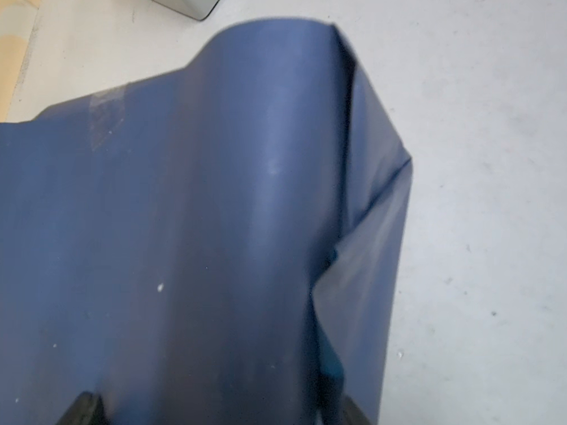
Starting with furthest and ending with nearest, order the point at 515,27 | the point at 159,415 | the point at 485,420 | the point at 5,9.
the point at 5,9 → the point at 515,27 → the point at 485,420 → the point at 159,415

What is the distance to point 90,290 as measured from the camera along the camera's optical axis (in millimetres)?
106

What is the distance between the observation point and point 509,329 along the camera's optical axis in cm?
12.2

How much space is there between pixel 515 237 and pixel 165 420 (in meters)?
0.111

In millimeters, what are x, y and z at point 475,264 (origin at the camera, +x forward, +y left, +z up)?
(130, -58, -15)

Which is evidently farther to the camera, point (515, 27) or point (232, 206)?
point (515, 27)

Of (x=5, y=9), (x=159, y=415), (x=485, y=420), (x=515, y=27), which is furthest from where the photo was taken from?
(x=5, y=9)

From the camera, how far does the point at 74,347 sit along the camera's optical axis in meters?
0.105

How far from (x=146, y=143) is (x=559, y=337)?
0.126m

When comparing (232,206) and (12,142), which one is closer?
(232,206)

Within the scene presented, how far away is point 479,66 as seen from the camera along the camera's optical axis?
143mm

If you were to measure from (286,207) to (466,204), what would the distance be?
0.084 m

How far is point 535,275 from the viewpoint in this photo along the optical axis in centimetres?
12.2

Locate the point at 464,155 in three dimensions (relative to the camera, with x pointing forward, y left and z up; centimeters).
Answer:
(13.9, -5.9, 1.8)

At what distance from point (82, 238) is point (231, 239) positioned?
6.9 cm

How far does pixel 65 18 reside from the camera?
36.0cm

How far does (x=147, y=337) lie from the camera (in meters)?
0.083

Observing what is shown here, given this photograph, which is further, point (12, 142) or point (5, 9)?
point (5, 9)

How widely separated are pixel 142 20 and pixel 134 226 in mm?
229

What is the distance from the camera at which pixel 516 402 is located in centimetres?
11.7

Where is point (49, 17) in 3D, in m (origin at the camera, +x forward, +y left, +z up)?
(0.389, 0.268, 0.209)

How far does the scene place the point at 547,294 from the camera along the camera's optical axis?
4.73 inches

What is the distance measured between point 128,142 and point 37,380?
0.080 m
